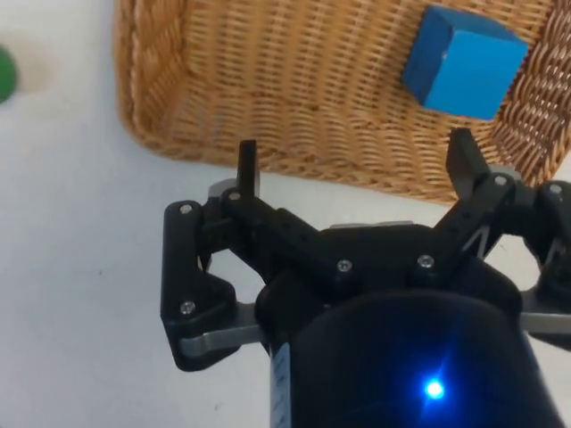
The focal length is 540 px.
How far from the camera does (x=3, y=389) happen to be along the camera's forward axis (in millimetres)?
546

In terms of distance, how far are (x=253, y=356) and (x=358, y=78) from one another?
0.310 metres

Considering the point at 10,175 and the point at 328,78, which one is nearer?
the point at 328,78

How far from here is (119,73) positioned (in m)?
0.305

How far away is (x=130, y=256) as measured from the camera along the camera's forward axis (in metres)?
0.462

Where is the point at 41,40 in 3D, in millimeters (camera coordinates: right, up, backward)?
(-158, 117, -351)

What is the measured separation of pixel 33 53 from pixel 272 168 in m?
0.172

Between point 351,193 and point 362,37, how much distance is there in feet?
0.431

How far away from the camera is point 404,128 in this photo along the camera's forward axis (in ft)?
1.322

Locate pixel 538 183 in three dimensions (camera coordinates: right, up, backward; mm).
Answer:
(175, 28, -382)

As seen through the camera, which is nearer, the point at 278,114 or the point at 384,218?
the point at 278,114

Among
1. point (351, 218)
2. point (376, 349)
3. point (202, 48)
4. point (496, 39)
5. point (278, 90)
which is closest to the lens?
point (376, 349)

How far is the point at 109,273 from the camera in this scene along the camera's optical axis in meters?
0.471

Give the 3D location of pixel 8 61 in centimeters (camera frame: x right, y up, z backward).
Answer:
(-17.1, 10.0, -33.6)

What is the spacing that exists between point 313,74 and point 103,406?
0.418 m

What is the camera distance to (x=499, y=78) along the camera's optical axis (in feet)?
1.075

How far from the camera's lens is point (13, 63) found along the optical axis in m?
0.342

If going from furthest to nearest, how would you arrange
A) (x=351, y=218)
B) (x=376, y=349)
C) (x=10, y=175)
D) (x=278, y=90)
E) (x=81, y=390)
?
(x=81, y=390) > (x=351, y=218) > (x=10, y=175) > (x=278, y=90) > (x=376, y=349)

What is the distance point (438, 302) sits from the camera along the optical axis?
11.9 centimetres

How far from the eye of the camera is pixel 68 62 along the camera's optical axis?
36.1 cm

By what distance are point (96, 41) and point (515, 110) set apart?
293 millimetres

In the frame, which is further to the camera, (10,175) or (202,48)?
(10,175)

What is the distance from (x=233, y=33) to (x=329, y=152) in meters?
0.099
